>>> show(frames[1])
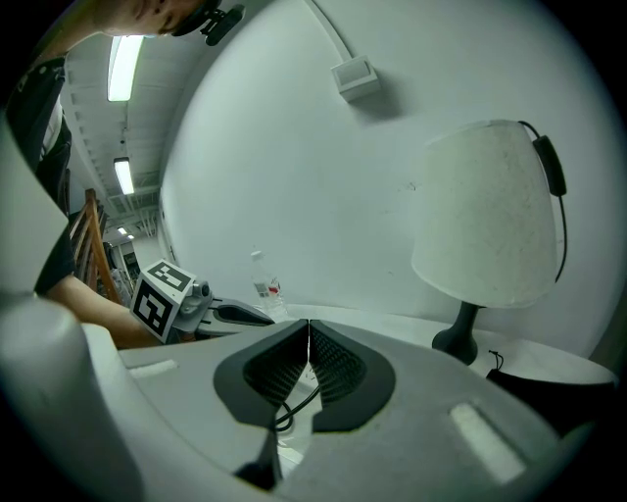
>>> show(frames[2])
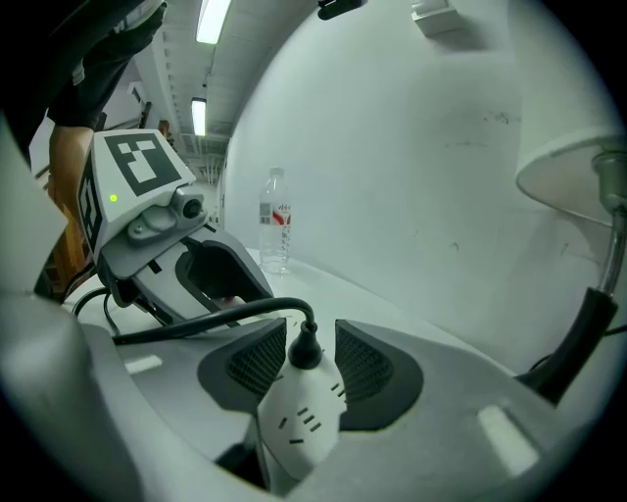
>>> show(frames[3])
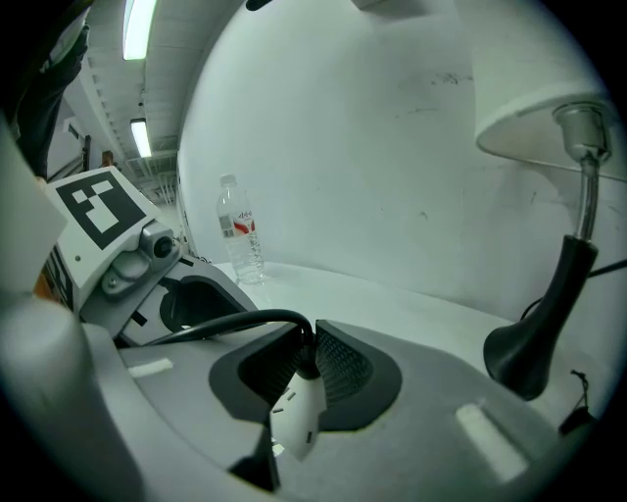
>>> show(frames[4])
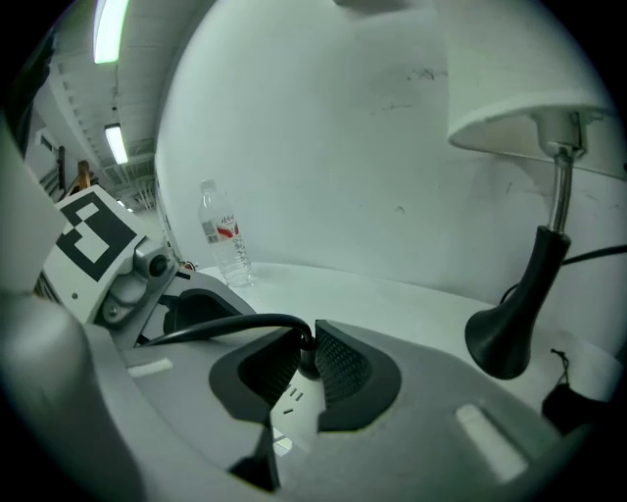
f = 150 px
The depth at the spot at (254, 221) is 40.7 cm.
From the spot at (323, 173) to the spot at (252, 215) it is 25.4 cm.
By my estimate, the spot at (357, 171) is 20.7 cm from the camera.
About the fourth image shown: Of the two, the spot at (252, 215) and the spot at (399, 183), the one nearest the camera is the spot at (399, 183).
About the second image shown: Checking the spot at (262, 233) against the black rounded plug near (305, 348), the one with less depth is the black rounded plug near (305, 348).
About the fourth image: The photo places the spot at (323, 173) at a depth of 23.9 cm.
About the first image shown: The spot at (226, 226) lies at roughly 68.7 cm from the camera.
